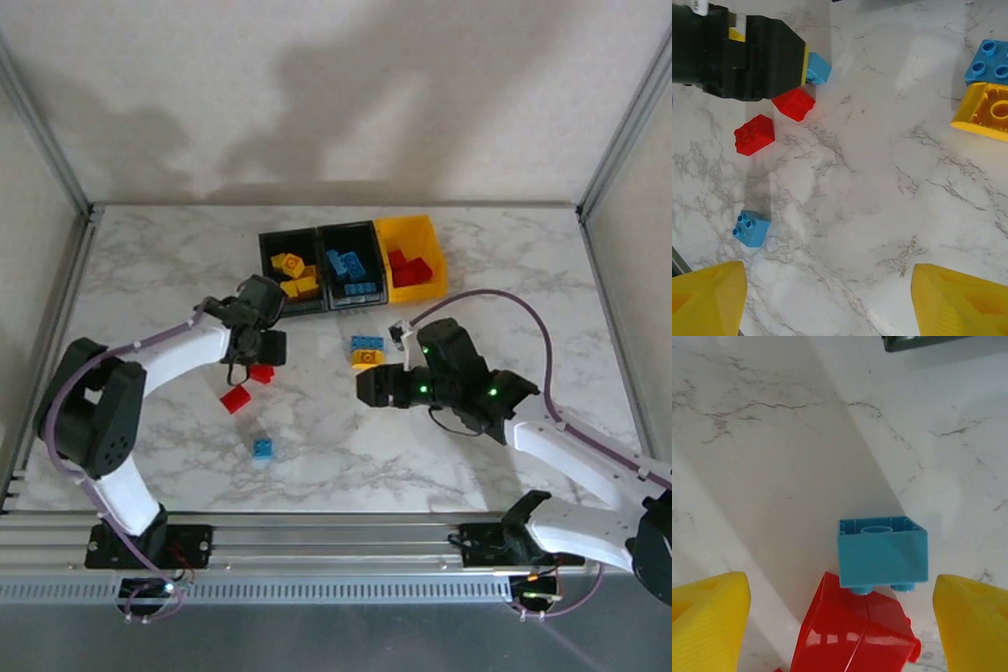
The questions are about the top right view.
Operator: Within 4.9 centimeters, is the end effector aimed at the yellow brick @ (x=1002, y=115)? True or false?
Robot: false
Operator: Fingertips to the loose blue brick @ (x=751, y=228), what's the distance (centimeters)? Just the number.
Robot: 21.9
Operator: If the hand keeps moving straight where it points, how far until the fingertips are level with the yellow brick @ (x=1002, y=115) (centimeters)? Just the number.
Robot: 11.4
